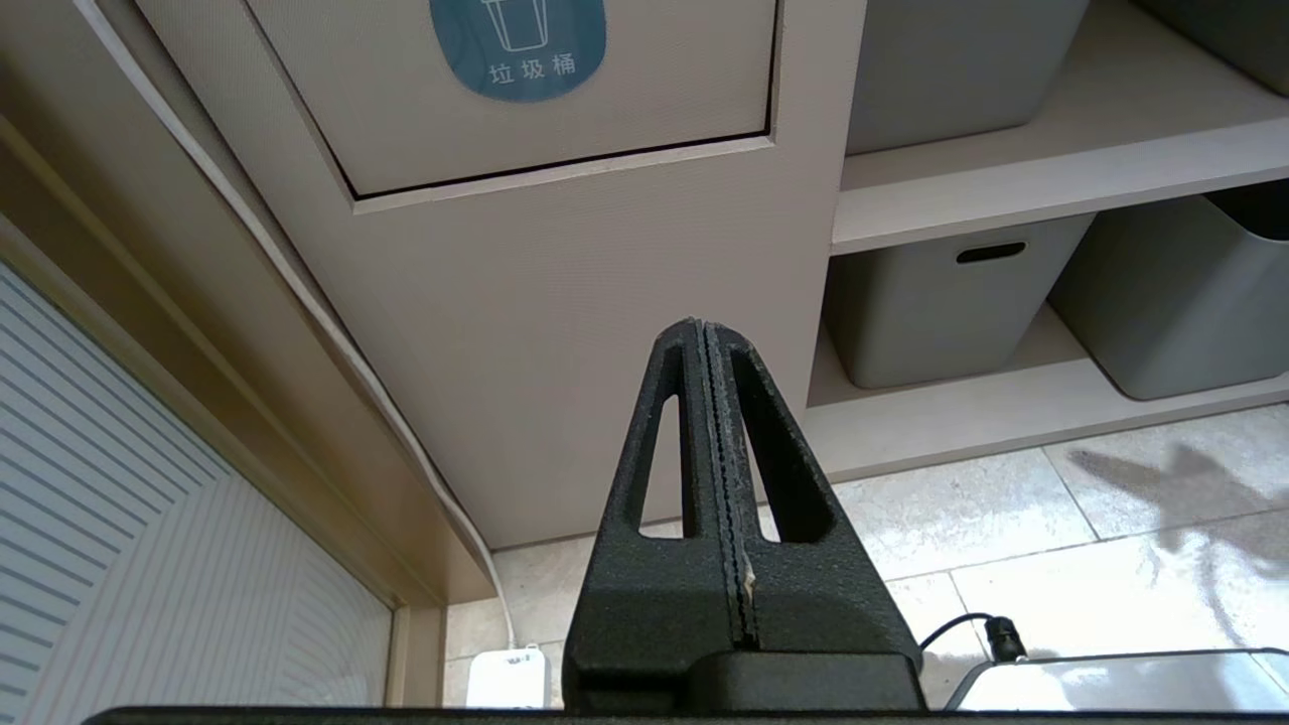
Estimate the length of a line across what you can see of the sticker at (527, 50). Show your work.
Actual span ≈ 10.1 cm
Opposite edges: (442, 50), (604, 50)
Apparent span = 604 − 442 = 162 px
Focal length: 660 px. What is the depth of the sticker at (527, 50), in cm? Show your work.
Depth = focal length × actual span / apparent span = 660 × 10.1 / 162 = 41.1 cm
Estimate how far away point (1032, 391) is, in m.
0.918
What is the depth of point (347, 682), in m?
0.636
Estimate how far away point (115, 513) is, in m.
0.402
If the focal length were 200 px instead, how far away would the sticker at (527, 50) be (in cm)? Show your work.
Depth = focal length × actual span / apparent span = 200 × 10.1 / 162 = 12.5 cm
